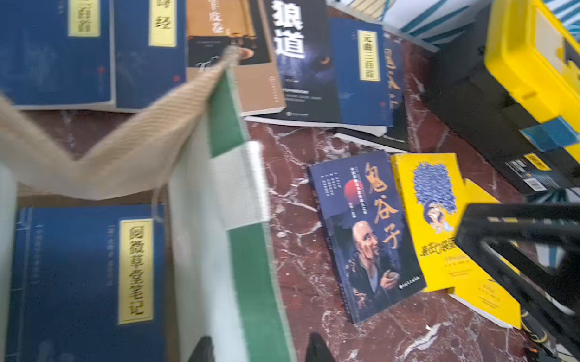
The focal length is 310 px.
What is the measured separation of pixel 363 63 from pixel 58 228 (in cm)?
47.6

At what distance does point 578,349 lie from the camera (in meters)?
0.166

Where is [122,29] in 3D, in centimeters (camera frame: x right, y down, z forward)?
(-20.1, -17.0, 35.1)

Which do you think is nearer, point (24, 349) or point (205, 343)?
point (205, 343)

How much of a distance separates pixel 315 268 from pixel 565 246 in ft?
0.969

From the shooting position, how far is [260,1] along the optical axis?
0.443 m

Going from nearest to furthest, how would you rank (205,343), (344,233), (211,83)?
1. (205,343)
2. (211,83)
3. (344,233)

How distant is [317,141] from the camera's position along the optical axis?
48.6 centimetres

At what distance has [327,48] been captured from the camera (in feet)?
1.634

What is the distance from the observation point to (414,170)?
1.834 feet

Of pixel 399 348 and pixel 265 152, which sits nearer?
pixel 265 152

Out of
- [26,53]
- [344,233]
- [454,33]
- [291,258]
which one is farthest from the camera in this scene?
[454,33]

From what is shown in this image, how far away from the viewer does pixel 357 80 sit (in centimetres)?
51.2

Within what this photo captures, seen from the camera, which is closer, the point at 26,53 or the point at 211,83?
the point at 211,83

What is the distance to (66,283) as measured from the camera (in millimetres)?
278

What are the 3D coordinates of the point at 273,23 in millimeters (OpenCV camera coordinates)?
(-26, -226, 469)

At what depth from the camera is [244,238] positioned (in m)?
0.164

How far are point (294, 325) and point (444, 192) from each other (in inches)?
13.90

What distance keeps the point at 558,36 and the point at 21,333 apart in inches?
32.21

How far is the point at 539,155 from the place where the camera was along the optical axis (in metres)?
0.628

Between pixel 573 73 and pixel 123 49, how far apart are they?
68.8cm

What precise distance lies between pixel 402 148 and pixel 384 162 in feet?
0.186

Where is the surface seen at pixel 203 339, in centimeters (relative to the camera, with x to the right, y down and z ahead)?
(-2.6, 4.4, 9.3)
